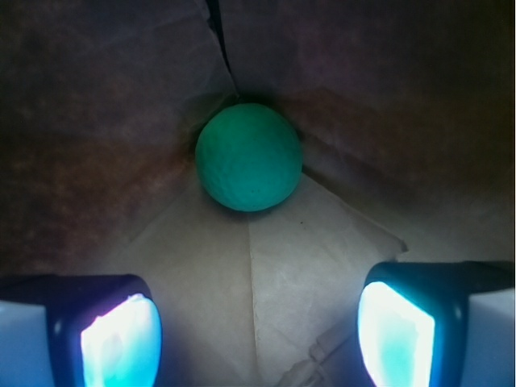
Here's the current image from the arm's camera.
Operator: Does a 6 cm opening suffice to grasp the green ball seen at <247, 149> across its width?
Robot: Yes
